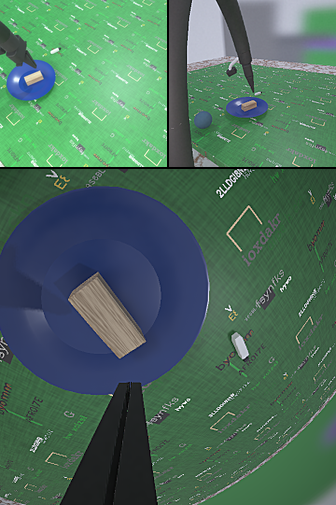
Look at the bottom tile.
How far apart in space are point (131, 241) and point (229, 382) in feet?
0.783

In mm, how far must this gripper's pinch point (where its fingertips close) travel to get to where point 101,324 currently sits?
58

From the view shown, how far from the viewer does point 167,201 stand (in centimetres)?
14.9

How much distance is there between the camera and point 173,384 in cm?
25.3

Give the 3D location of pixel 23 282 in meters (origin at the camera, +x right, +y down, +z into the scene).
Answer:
(-0.122, -0.048, 0.131)

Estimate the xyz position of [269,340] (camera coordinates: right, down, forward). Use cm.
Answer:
(15.8, 0.5, 27.7)

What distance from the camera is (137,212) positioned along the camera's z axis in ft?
0.438

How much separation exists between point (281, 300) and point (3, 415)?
0.430 metres

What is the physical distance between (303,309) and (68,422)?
401 mm

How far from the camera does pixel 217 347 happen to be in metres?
0.247

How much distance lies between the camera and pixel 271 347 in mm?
286

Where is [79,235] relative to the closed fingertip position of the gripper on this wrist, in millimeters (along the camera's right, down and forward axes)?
(-46, -116, 12)

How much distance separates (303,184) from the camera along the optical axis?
0.172 metres

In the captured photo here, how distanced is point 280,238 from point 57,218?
24.6 cm

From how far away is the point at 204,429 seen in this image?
34.0 cm

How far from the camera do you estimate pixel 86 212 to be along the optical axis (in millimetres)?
122

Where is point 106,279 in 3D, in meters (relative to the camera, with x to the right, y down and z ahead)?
(-0.053, -0.051, 0.163)

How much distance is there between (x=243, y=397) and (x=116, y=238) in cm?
31.7

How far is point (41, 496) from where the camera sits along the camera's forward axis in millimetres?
351

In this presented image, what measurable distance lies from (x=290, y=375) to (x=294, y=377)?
2.4cm
